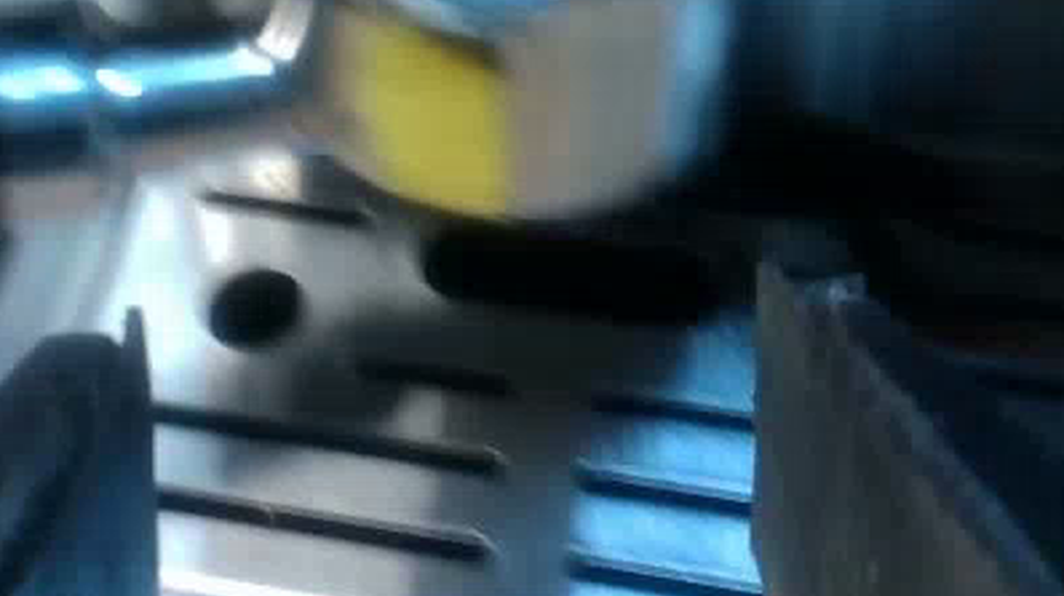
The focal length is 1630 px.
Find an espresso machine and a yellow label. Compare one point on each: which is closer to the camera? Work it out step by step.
Espresso machine: at (918, 102), depth ≈ 31.8 cm
Yellow label: at (426, 94), depth ≈ 20.2 cm
Compare the depths: 20.2 < 31.8
Answer: yellow label
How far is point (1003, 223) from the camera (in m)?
0.308
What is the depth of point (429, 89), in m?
0.201
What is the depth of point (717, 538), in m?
0.265
